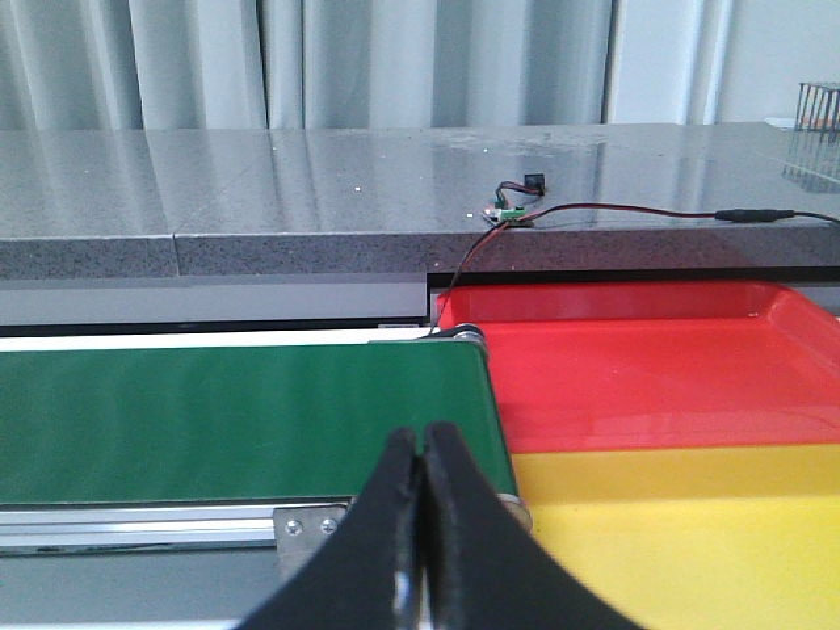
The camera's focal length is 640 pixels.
Q1. Direction in the image for moving the green conveyor belt at column 290, row 420 to the yellow tray at column 718, row 538? Answer up or down.
A1. Down.

Q2. The green conveyor belt at column 290, row 420 stays put; if you carried the yellow tray at column 718, row 538 there, would you move it right or left across the image?
A2. Left.

